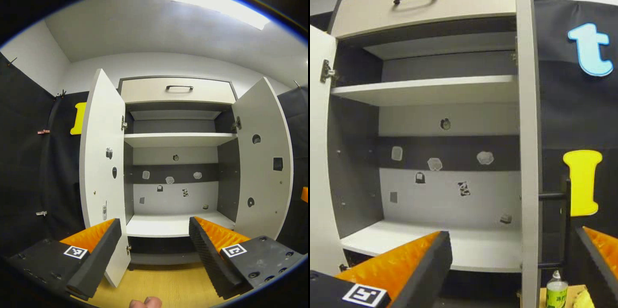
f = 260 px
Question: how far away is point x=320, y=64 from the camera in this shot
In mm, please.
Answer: 445

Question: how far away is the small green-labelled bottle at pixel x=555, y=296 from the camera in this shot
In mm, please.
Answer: 586

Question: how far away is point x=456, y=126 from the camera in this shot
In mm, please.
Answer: 698

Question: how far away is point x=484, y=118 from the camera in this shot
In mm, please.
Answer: 685

